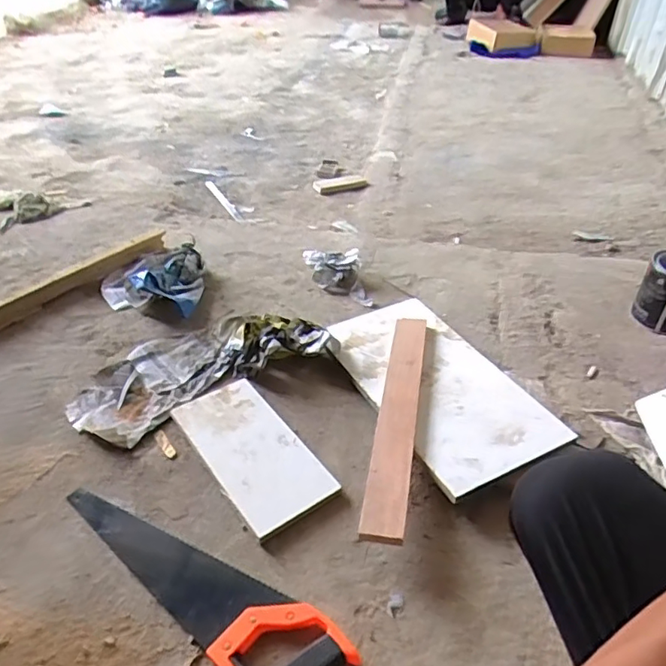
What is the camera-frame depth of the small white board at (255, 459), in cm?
83.6
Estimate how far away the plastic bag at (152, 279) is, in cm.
115.3
